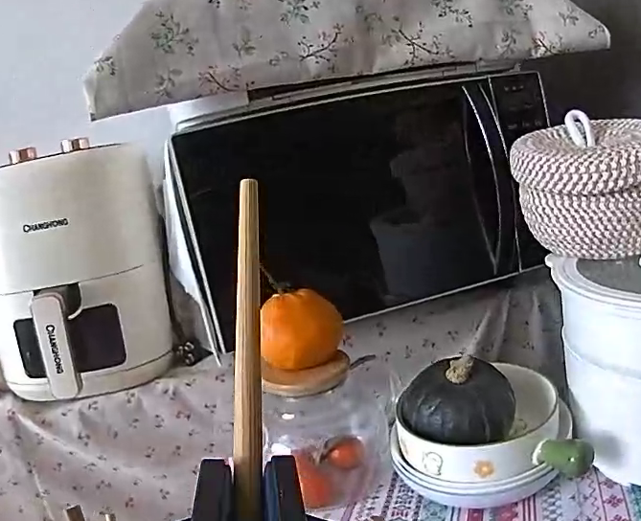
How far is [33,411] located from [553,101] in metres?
0.79

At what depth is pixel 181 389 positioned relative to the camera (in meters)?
0.65

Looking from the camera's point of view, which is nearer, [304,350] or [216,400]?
[304,350]

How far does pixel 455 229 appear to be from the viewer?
67.5cm

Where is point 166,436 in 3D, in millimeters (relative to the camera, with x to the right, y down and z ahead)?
(-179, 205, 651)

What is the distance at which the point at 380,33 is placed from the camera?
59.2 centimetres

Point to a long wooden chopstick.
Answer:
(245, 380)

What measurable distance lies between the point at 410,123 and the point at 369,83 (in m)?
0.06

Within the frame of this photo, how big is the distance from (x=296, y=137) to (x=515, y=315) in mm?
367

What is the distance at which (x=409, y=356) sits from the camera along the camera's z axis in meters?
0.71

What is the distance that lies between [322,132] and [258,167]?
0.252 ft

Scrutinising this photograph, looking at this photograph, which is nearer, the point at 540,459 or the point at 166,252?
the point at 540,459

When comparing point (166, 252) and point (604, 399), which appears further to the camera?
point (166, 252)

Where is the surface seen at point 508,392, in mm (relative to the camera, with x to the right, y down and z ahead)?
(164, 110, 483)

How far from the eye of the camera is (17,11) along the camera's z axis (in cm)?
76.9

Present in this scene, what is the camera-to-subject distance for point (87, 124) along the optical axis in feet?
2.69

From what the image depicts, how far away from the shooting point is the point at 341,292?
646 mm

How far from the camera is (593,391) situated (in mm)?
449
